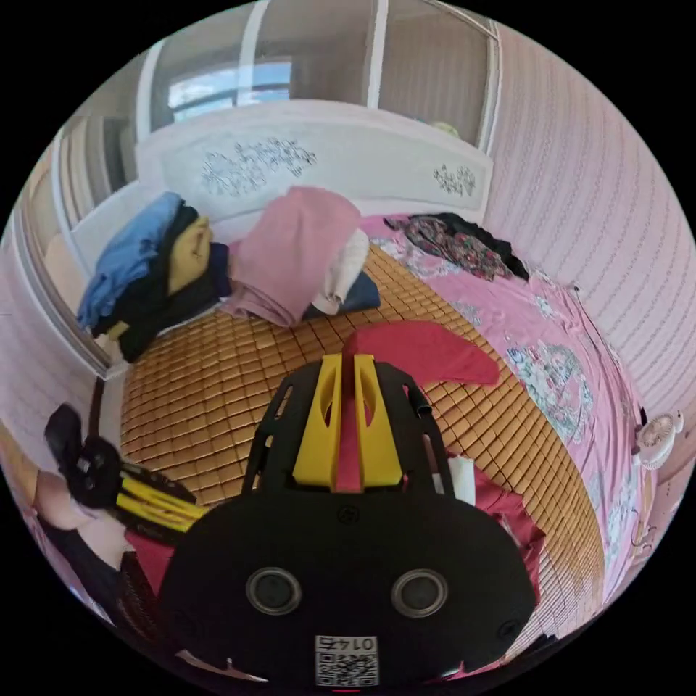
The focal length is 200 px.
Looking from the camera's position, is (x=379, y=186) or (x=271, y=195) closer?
(x=271, y=195)

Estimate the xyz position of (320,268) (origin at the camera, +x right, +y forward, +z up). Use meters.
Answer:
(-0.053, 0.349, 0.158)

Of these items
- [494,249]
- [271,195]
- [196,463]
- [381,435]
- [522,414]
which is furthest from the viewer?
[494,249]

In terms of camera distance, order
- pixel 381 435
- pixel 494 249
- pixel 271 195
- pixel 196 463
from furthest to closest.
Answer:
1. pixel 494 249
2. pixel 271 195
3. pixel 196 463
4. pixel 381 435

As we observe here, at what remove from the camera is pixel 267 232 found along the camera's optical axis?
354 mm

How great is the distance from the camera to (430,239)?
689 millimetres

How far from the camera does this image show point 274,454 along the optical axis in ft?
0.209

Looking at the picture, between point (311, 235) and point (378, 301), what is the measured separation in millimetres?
194

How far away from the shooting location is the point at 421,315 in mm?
452

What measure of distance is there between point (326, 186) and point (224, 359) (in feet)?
2.414

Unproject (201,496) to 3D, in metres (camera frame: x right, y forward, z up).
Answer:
(-0.210, 0.200, -0.200)

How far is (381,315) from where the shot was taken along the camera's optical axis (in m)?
0.437

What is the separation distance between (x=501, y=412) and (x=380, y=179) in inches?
37.82

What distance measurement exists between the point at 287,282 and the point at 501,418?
18.08 inches

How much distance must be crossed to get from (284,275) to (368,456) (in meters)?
0.337

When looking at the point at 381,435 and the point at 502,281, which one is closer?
the point at 381,435

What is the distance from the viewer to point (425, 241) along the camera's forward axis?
2.240ft

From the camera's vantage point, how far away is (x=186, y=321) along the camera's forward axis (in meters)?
0.387

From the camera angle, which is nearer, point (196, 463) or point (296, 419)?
point (296, 419)

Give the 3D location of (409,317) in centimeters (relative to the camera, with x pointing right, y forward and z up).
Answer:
(13.7, 44.4, 8.7)

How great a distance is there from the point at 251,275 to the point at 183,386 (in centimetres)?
24.1

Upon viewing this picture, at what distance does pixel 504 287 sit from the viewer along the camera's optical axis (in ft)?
1.971

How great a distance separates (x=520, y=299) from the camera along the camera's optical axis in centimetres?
57.1
